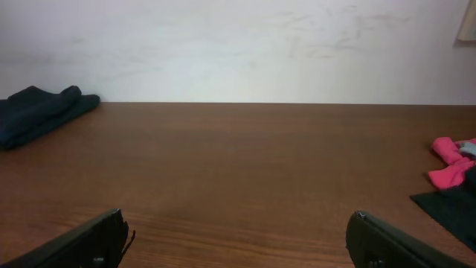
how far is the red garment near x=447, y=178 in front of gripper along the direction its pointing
Something like 20.2 centimeters.
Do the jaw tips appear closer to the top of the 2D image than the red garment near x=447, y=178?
No.
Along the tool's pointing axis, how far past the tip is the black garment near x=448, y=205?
16.4 centimeters forward.
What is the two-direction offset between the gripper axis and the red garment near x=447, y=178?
Aligning the claw with the red garment near x=447, y=178 in the gripper's frame takes 28.7 centimeters right and 12.0 centimeters down.
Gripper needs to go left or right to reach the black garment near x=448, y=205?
Right, as far as I can tell.
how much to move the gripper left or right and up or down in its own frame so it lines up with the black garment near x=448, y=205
Move the gripper 26.4 centimeters right and 13.4 centimeters down.
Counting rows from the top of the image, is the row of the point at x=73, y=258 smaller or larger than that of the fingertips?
The row number is larger for the point at x=73, y=258.
